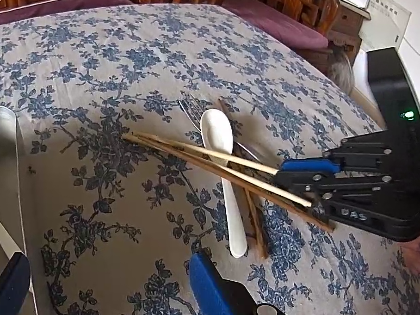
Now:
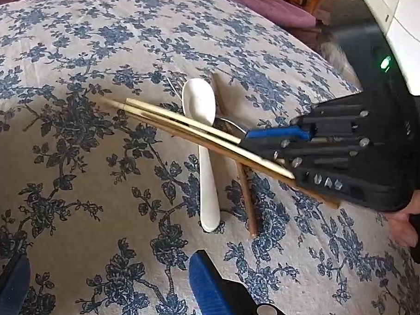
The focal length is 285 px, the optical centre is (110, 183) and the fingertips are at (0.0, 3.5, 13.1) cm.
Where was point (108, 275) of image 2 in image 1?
[147, 293]
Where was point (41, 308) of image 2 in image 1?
out of view
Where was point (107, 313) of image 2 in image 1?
out of view
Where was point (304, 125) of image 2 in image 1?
[334, 159]
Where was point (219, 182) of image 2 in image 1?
[243, 208]
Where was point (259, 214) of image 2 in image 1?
[278, 239]
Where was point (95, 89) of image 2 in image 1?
[128, 114]
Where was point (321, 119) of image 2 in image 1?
[349, 154]
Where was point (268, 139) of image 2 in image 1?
[301, 173]
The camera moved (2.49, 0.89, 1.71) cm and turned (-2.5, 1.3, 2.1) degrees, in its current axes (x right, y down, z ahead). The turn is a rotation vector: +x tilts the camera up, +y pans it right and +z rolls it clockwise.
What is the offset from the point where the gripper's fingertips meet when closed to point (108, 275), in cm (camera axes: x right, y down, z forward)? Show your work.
Same point in image 1: (147, 293)
Lens distortion: small
Without the rotation = (147, 293) rotated by (2.5, -1.3, -2.1) degrees = (144, 277)
Shift in x = 144 − 108 = 36 px
Pixels from centre = 144 − 110 = 34 px
Depth = (focal length × move right − pixels from centre × move ahead) ÷ shift = (285 × 2.49 − 34 × 1.71) ÷ 36 = (709.65 − 58.14) ÷ 36 = 651.51 ÷ 36 = 18.1 cm
Right of the camera ≈ -0.1 cm
Down from the camera ≈ 6.1 cm
From the fingertips = (right, down, depth) − fingertips = (-0.1, 6.1, 18.1) − (0.0, 3.5, 13.1) = (-0.1, 2.6, 5.0) cm
If I closed now, would that point be between the fingertips? no
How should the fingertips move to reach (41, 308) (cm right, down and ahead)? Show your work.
Same point in image 1: out of view, so can't triangulate
Depth by eye ≈ 15.9 cm
Right of the camera ≈ -4.2 cm
Down from the camera ≈ 7.6 cm
From the fingertips = (right, down, depth) − fingertips = (-4.2, 7.6, 15.9) − (0.0, 3.5, 13.1) = (-4.2, 4.1, 2.8) cm
If I closed now, would that point be between the fingertips? no
